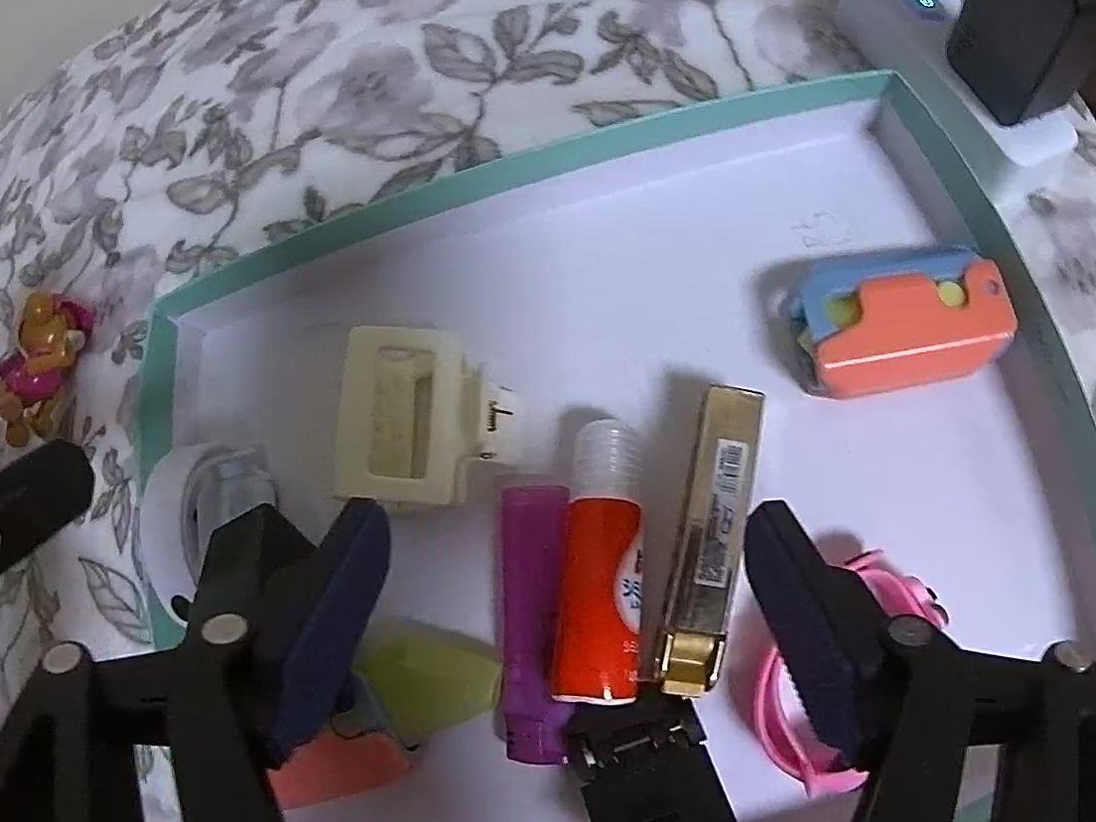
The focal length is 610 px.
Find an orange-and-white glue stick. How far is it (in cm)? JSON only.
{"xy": [601, 569], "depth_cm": 14.3}
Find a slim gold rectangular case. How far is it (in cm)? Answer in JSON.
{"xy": [710, 539], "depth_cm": 14.4}
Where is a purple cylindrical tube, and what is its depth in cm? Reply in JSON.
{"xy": [531, 628], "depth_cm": 15.3}
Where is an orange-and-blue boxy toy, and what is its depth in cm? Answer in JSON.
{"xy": [898, 331], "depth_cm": 15.5}
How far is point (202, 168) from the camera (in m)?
0.265
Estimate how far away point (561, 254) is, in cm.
20.6
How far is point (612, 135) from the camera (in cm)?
19.0
